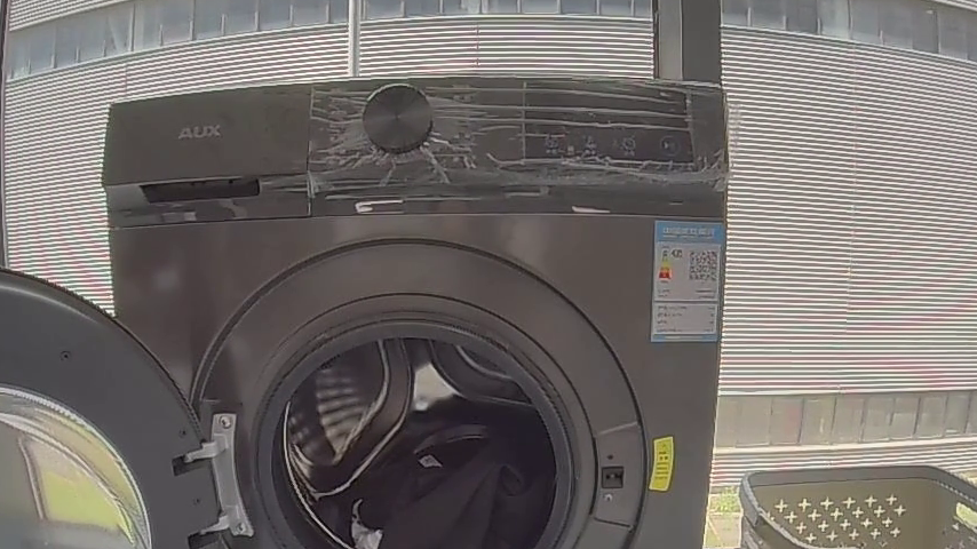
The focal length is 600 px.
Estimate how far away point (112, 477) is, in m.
0.430
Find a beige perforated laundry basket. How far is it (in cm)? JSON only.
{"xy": [902, 525], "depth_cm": 85.5}
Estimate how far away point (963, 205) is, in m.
1.001
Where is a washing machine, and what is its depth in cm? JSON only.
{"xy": [437, 305], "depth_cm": 52.9}
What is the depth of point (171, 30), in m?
1.005
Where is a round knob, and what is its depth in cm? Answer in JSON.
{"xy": [398, 116], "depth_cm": 47.8}
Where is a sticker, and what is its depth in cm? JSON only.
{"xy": [689, 251], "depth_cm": 52.2}
